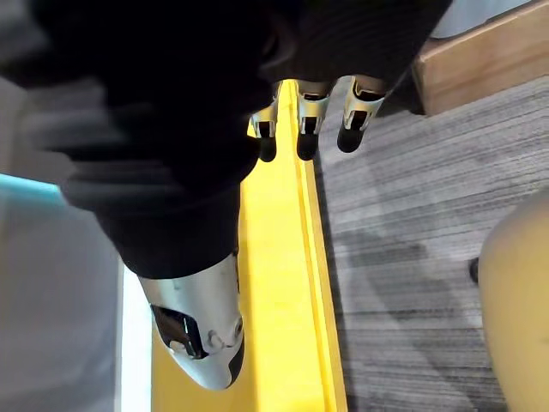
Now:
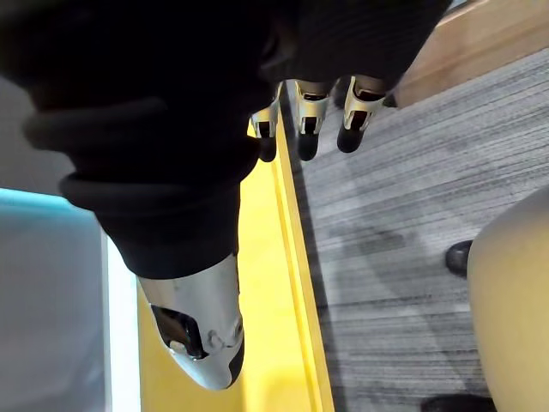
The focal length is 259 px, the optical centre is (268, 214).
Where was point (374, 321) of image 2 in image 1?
[391, 332]
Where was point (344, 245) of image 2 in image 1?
[362, 252]
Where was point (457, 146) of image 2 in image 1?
[487, 157]
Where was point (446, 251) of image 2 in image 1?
[470, 265]
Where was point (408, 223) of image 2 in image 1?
[432, 234]
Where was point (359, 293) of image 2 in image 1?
[377, 302]
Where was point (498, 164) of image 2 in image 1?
[530, 178]
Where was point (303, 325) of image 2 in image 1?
[320, 331]
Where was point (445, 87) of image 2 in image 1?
[477, 96]
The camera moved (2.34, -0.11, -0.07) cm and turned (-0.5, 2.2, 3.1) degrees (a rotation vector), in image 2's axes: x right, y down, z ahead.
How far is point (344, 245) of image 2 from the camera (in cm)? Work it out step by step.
In image 1: (362, 252)
Lens distortion: small
Without the rotation = (362, 252) rotated by (0.5, -2.2, -3.1) degrees = (353, 244)
Disparity in x = 353 - 344 = 9 px, too small to triangulate
Estimated depth: about 64.2 cm
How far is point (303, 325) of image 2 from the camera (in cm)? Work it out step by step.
In image 1: (320, 331)
Lens distortion: small
Without the rotation = (320, 331) rotated by (0.5, -2.2, -3.1) degrees = (316, 325)
Disparity in x = 316 - 303 = 13 px
Pixels from centre = 316 - 268 = 48 px
Depth = (focal length * move right - pixels from centre * move ahead) / disparity = (259 * 2.34 - 48 * (-0.07)) / 13 = (606.06 - (-3.36)) / 13 = 609.42 / 13 = 46.9 cm
